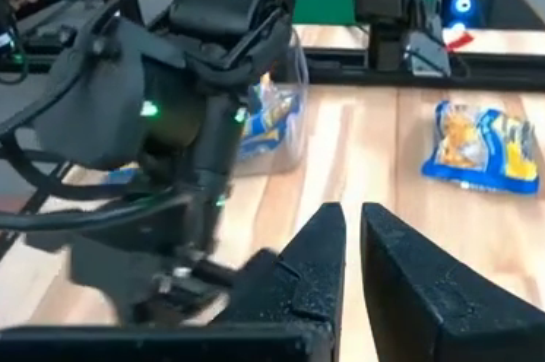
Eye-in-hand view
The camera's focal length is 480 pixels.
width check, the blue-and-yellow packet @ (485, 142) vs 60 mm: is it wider yes
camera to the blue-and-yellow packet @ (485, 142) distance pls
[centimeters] I'd estimate 49.8 cm.
